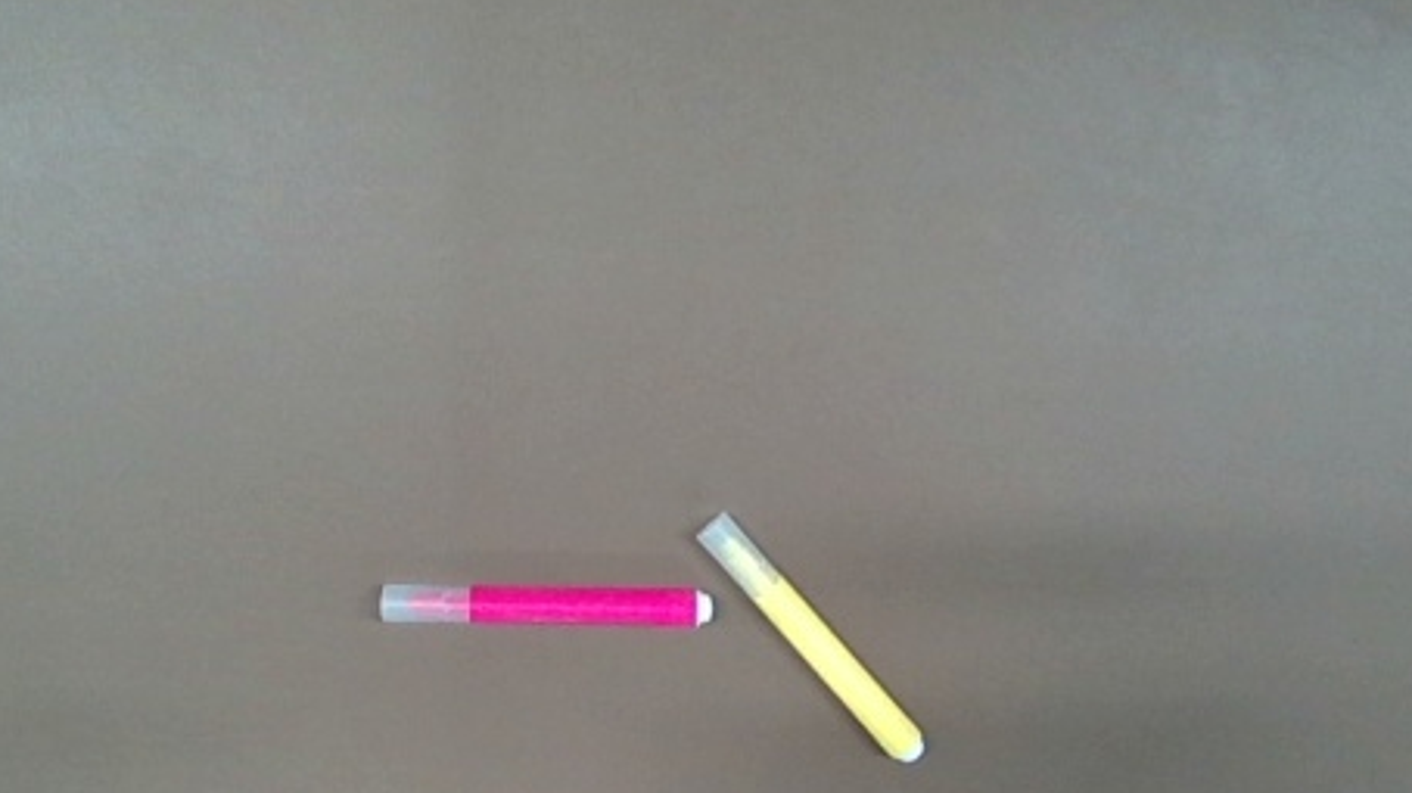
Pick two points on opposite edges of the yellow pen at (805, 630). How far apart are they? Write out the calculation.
Physical span ≈ 13.5 cm
Opposite edges: (711, 524), (917, 757)
Span in the image = √((917 − 711)² + (757 − 524)²) = 311 px
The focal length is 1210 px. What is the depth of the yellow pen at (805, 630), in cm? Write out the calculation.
Distance = focal length × physical span ÷ span in the image = 1210 × 13.5 ÷ 311 = 52.5 cm
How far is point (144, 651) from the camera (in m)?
0.497
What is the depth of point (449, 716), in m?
0.508
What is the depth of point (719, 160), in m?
0.462
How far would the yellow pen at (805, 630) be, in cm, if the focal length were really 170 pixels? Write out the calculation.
Distance = focal length × physical span ÷ span in the image = 170 × 13.5 ÷ 311 = 7.4 cm
